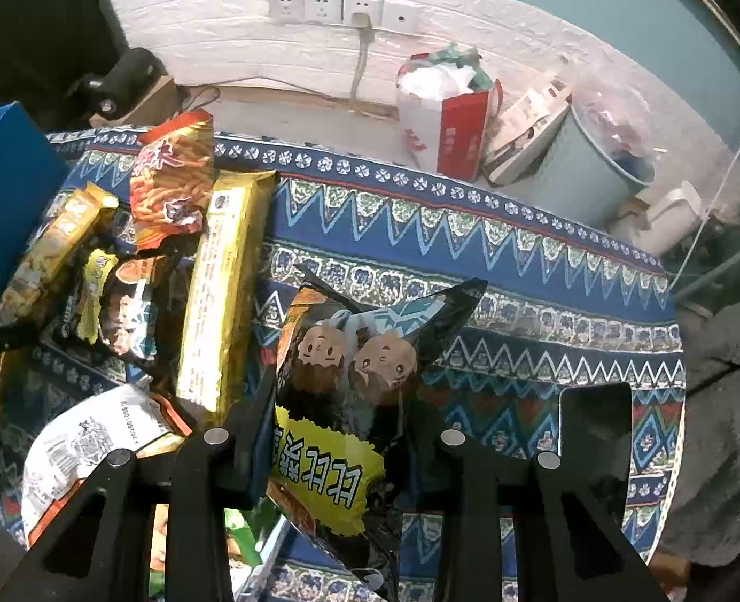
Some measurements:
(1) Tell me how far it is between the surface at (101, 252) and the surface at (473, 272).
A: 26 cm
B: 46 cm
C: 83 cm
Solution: A
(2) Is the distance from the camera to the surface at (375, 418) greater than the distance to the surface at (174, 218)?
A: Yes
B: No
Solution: B
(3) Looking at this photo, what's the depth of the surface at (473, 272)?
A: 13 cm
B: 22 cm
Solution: B
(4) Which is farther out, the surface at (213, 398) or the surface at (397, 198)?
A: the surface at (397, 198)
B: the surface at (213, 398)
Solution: A
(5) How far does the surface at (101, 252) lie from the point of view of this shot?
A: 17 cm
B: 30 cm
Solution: A
